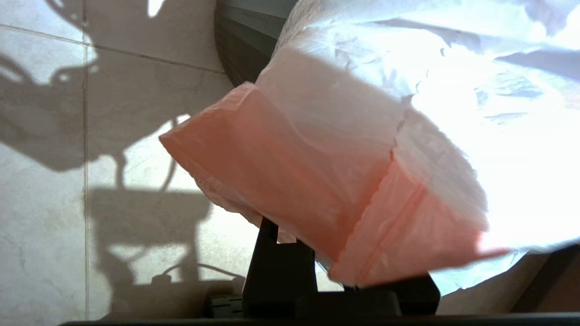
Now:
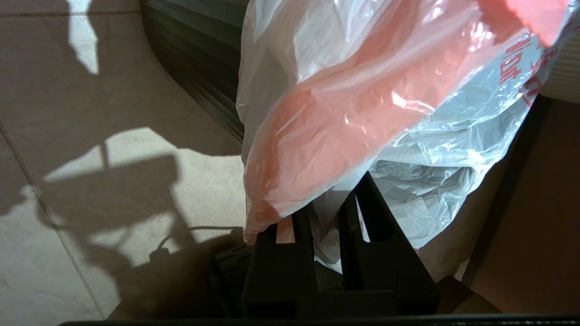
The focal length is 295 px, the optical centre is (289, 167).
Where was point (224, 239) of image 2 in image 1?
[224, 284]
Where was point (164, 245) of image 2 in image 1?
[169, 272]
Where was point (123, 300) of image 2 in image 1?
[110, 313]
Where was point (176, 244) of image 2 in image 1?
[181, 275]
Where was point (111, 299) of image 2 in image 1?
[101, 308]
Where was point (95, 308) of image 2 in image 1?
[84, 312]
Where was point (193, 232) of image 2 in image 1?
[199, 268]
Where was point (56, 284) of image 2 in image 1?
[62, 278]
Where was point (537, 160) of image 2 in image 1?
[554, 302]
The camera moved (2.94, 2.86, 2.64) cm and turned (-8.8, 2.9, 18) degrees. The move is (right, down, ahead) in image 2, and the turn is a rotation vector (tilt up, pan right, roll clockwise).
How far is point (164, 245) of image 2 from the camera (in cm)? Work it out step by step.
Same point in image 1: (169, 272)
Lens distortion: small
With the camera's turn undone = (169, 272) rotated by (8.8, -2.9, -18) degrees = (189, 258)
Disparity in x = 189 - 164 = 25 px
Pixels from centre = 189 - 289 = -100 px
Depth = (focal length · move right - pixels from centre · move ahead) / disparity = (295 · 2.94 - (-100) · 2.64) / 25 = (867.3 - (-264)) / 25 = 1131.3 / 25 = 45.3 cm
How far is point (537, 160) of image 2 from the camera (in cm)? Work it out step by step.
Same point in image 1: (554, 302)
Lens distortion: small
With the camera's turn undone = (554, 302) rotated by (8.8, -2.9, -18) degrees = (539, 169)
Disparity in y = 169 - 160 = 9 px, too small to triangulate
Estimated depth ≈ 87.2 cm
